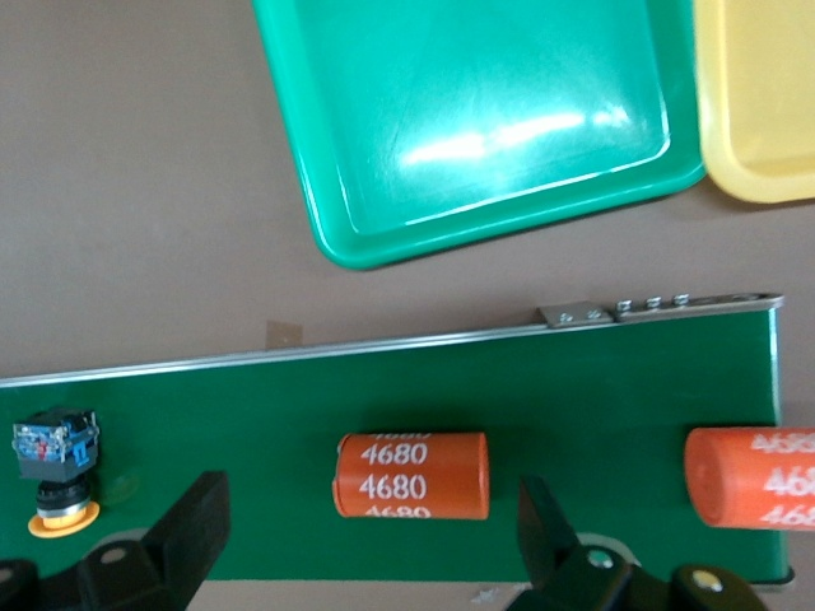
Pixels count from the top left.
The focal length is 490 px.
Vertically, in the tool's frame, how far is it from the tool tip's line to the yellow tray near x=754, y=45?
up by 19.7 centimeters
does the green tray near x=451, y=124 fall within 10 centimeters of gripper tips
nope
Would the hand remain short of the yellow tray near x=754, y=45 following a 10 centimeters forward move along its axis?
yep
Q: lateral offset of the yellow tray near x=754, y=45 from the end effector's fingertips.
right by 21.2 centimeters
